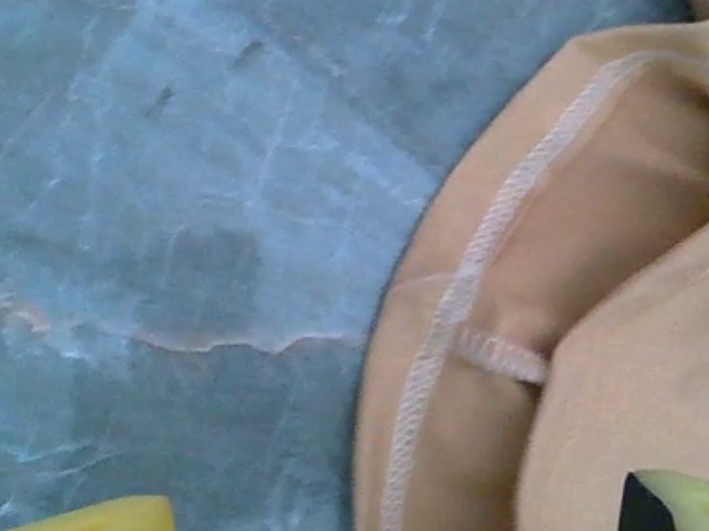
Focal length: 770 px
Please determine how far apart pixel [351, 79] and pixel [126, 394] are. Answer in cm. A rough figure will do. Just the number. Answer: 9
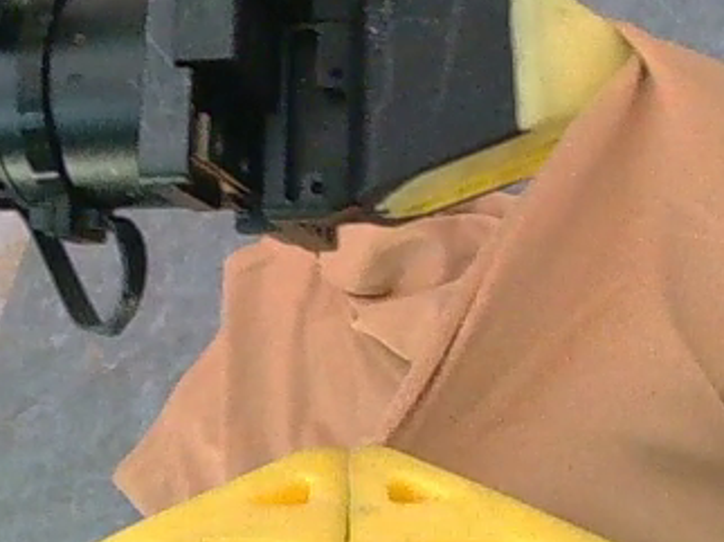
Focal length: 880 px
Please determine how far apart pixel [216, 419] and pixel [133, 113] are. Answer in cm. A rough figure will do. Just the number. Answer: 34
